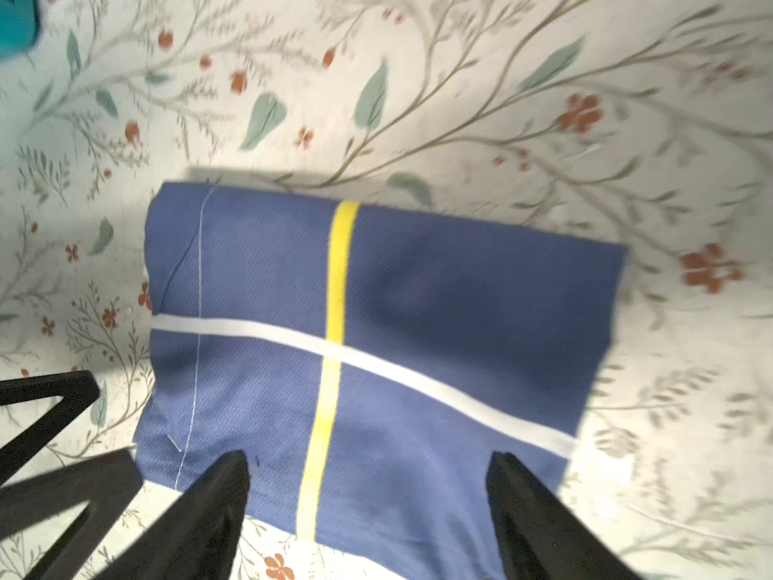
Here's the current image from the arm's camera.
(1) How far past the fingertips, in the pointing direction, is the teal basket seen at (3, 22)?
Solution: About 0.181 m.
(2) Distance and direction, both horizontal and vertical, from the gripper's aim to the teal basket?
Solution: 0.230 m to the left, then 0.134 m up.
